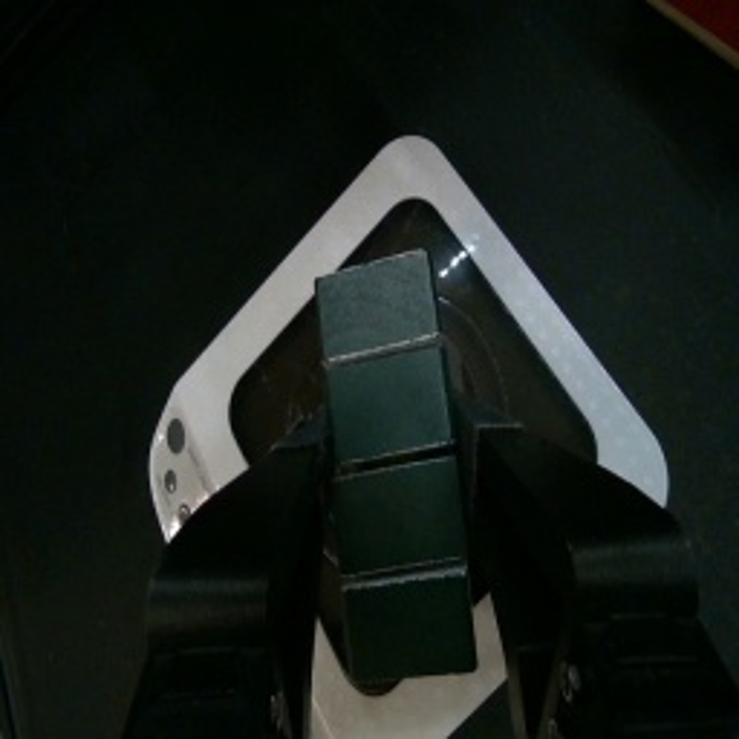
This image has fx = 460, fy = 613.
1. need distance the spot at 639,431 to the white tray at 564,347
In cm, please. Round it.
3 centimeters.
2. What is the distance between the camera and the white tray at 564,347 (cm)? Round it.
15 centimeters.
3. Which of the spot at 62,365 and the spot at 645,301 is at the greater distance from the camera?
The spot at 62,365.
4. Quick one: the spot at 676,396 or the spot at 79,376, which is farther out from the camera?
The spot at 79,376.
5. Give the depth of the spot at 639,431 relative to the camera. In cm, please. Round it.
14 centimeters.
